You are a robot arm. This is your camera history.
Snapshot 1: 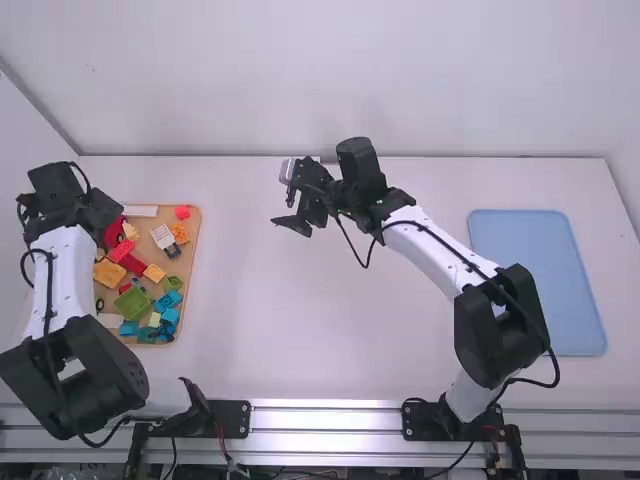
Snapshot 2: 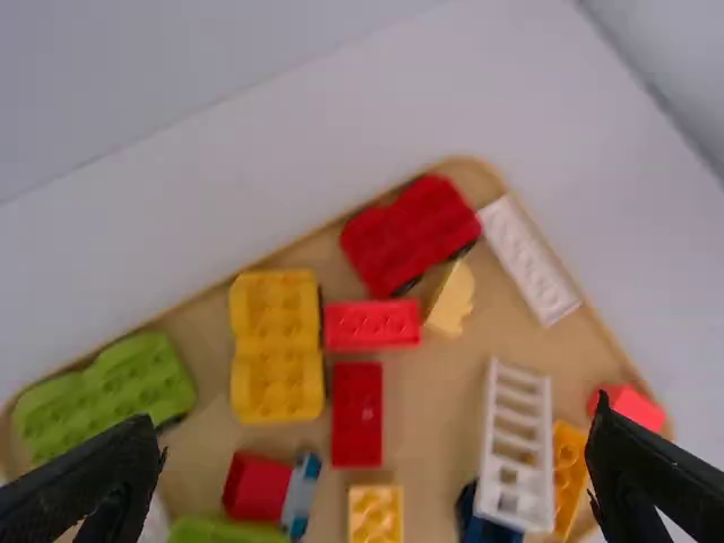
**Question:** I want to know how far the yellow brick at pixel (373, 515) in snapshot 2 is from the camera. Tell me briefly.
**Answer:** The yellow brick at pixel (373, 515) in snapshot 2 sits 26.1 cm from the camera.

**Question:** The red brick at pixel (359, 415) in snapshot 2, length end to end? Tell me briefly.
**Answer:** Measured end to end, the red brick at pixel (359, 415) in snapshot 2 is approximately 6.4 cm.

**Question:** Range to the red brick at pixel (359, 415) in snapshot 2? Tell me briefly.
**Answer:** The red brick at pixel (359, 415) in snapshot 2 sits 27.7 cm from the camera.

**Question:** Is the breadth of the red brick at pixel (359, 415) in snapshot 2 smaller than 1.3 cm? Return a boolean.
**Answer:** false

